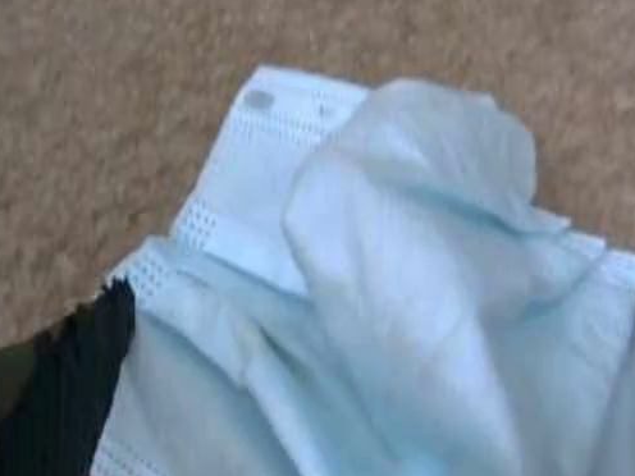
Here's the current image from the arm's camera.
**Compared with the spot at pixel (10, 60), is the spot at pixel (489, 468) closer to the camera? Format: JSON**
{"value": true}

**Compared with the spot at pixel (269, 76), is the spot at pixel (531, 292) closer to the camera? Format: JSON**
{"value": true}

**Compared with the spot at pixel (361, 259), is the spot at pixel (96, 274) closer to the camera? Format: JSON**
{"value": false}

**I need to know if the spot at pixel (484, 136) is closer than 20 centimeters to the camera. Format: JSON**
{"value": true}

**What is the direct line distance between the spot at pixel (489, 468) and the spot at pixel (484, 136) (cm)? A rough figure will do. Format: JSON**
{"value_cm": 6}

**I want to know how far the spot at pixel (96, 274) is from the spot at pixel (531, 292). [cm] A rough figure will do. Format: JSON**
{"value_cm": 9}

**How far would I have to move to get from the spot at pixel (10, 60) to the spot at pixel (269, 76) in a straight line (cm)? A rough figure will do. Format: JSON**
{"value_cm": 7}

